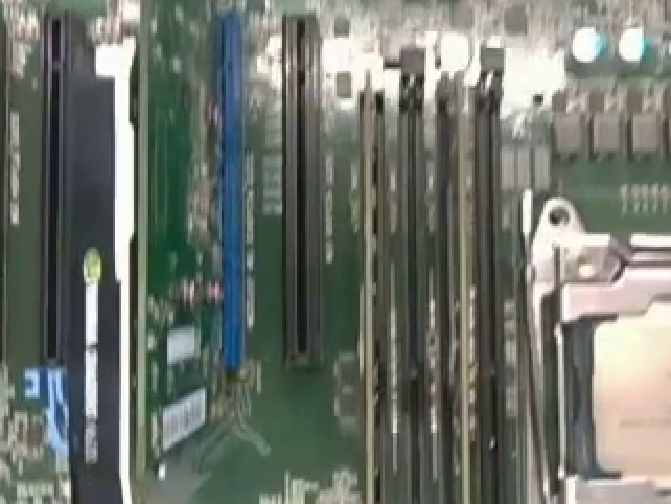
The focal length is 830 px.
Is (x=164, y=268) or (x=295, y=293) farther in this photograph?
(x=295, y=293)

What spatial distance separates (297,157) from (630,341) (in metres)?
0.099

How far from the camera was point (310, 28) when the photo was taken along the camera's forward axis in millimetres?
220

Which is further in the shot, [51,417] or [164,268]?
[51,417]

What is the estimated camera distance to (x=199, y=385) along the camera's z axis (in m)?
0.186

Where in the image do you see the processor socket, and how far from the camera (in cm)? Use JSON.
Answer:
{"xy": [667, 390], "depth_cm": 20.5}

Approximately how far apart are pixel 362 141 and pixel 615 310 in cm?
8.0

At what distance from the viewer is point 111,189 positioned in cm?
15.4

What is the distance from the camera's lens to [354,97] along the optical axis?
22.1 cm

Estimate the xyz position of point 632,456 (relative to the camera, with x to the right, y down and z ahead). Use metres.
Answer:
(0.076, 0.053, 0.205)

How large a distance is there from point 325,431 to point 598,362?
73 millimetres

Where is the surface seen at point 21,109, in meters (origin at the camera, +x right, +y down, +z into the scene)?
(-0.080, -0.037, 0.227)

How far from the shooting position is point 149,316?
154mm

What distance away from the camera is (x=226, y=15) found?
219 millimetres

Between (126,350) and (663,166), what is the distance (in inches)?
5.70

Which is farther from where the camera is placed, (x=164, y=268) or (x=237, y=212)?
(x=237, y=212)

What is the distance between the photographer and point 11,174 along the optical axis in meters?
0.226

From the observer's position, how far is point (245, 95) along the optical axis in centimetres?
22.4
